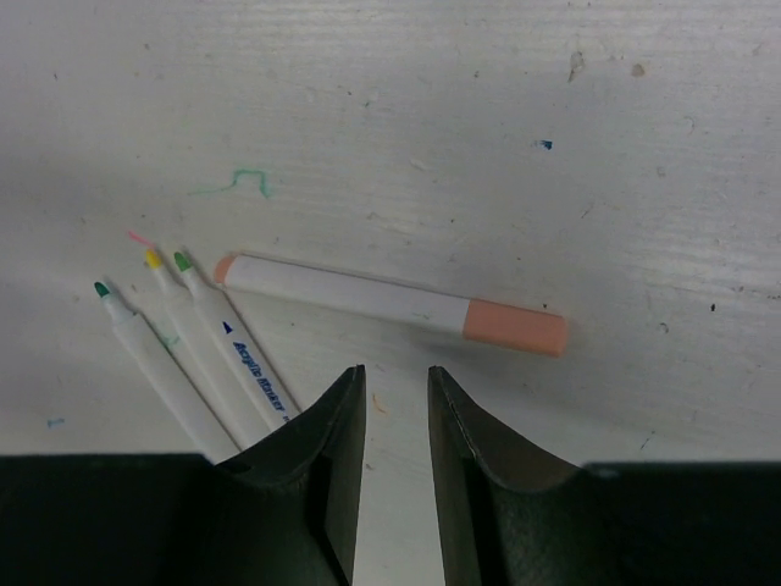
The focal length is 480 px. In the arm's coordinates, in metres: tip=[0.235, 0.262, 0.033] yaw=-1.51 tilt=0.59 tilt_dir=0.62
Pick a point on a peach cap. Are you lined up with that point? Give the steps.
Peach cap: at (505, 326)
Going straight down, the gripper lands at: (415, 331)
Offset right in the image ≈ 0.030 m
Offset up in the image ≈ 0.007 m
Image right, in the arm's axes = (cos(yaw), sin(yaw)) = (cos(-1.51), sin(-1.51)) = (0.061, -0.998)
Image up, in the arm's axes = (-sin(yaw), cos(yaw)) = (0.998, 0.061)
Move = offset right × image right + offset up × image up = 0.030 × (0.061, -0.998) + 0.007 × (0.998, 0.061) = (0.009, -0.030) m
Goal = tip + move = (0.235, 0.262) + (0.009, -0.030) = (0.244, 0.232) m
Length of the move = √(0.009² + (-0.030)²) = 0.031 m
Lined up (within 0.02 m)? 0.031 ≥ 0.02, so no
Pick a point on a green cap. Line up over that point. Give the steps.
Green cap: at (179, 259)
Going straight down, the gripper lands at: (415, 331)
Offset right in the image ≈ -0.092 m
Offset up in the image ≈ 0.019 m
Image right, in the arm's axes = (cos(yaw), sin(yaw)) = (cos(-1.51), sin(-1.51)) = (0.061, -0.998)
Image up, in the arm's axes = (-sin(yaw), cos(yaw)) = (0.998, 0.061)
Move = offset right × image right + offset up × image up = -0.092 × (0.061, -0.998) + 0.019 × (0.998, 0.061) = (0.013, 0.093) m
Goal = tip + move = (0.235, 0.262) + (0.013, 0.093) = (0.248, 0.355) m
Length of the move = √(0.013² + 0.093²) = 0.094 m
Lined up before the move (within 0.02 m)? 0.094 ≥ 0.02, so no
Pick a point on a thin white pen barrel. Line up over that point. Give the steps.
Thin white pen barrel: at (134, 332)
Going straight down, the gripper lands at: (415, 331)
Offset right in the image ≈ -0.122 m
Offset up in the image ≈ -0.016 m
Image right, in the arm's axes = (cos(yaw), sin(yaw)) = (cos(-1.51), sin(-1.51)) = (0.061, -0.998)
Image up, in the arm's axes = (-sin(yaw), cos(yaw)) = (0.998, 0.061)
Move = offset right × image right + offset up × image up = -0.122 × (0.061, -0.998) + (-0.016) × (0.998, 0.061) = (-0.023, 0.121) m
Goal = tip + move = (0.235, 0.262) + (-0.023, 0.121) = (0.212, 0.383) m
Length of the move = √((-0.023)² + 0.121²) = 0.123 m
Lined up before the move (within 0.02 m)? 0.123 ≥ 0.02, so no
